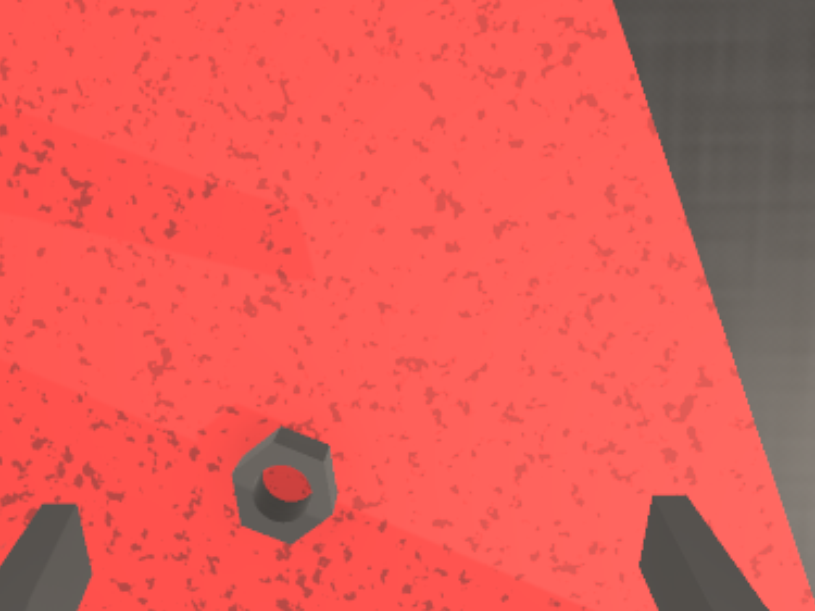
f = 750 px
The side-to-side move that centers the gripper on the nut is 1.0 inches left.
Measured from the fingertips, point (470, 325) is 3.5 inches away.
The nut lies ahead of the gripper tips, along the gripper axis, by 2.6 inches.
